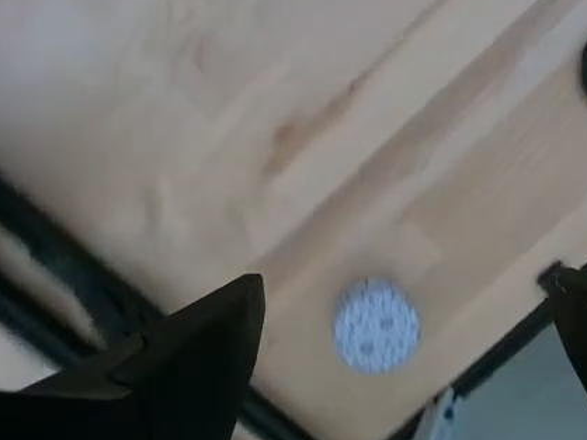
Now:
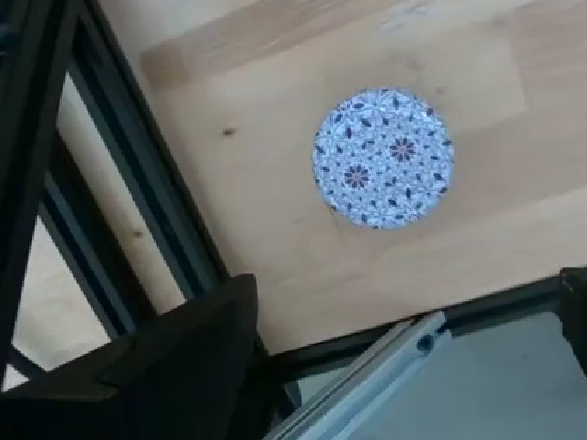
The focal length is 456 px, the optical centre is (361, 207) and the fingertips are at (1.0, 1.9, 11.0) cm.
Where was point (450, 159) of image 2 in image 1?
[415, 315]
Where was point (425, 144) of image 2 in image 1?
[397, 315]
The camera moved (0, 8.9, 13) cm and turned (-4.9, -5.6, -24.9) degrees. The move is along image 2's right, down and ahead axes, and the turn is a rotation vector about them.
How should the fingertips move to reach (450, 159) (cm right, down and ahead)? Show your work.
In image 1: (415, 315)
Lens distortion: small
Without the rotation = (415, 315) rotated by (4.9, 5.6, 24.9) degrees = (416, 299)
Disparity in y = 299 - 159 = 140 px
Pixels from centre = 299 - 207 = 92 px
Depth = (focal length × move down - pixels from centre × move ahead) / disparity = (456 × 8.9 - 92 × 13) / 140 = (4058.4 - 1196) / 140 = 2862.4 / 140 = 20.4 cm
Right of the camera = (x - centre x) × depth / focal length = (450 - 361) × 20.4 / 456 = 4.0 cm
Down from the camera = (y - centre y) × depth / focal length = (159 - 207) × 20.4 / 456 = -2.1 cm
From the fingertips = (right, down, depth) - fingertips = (4.0, -2.1, 20.4) - (1.0, 1.9, 11.0) = (3.0, -4.0, 9.4) cm
Would the fingertips close on that exact spot? no
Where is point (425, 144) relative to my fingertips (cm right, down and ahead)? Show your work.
In image 1: (397, 315)
Lens distortion: small
Without the rotation = (397, 315) rotated by (4.9, 5.6, 24.9) degrees = (400, 291)
Disparity in y = 291 - 144 = 147 px
Pixels from centre = 291 - 207 = 84 px
Depth = (focal length × move down - pixels from centre × move ahead) / disparity = (456 × 8.9 - 84 × 13) / 147 = (4058.4 - 1092) / 147 = 2966.4 / 147 = 20.2 cm
Right of the camera = (x - centre x) × depth / focal length = (425 - 361) × 20.2 / 456 = 2.8 cm
Down from the camera = (y - centre y) × depth / focal length = (144 - 207) × 20.2 / 456 = -2.8 cm
From the fingertips = (right, down, depth) - fingertips = (2.8, -2.8, 20.2) - (1.0, 1.9, 11.0) = (1.8, -4.7, 9.2) cm
Would the fingertips close on that exact spot? no
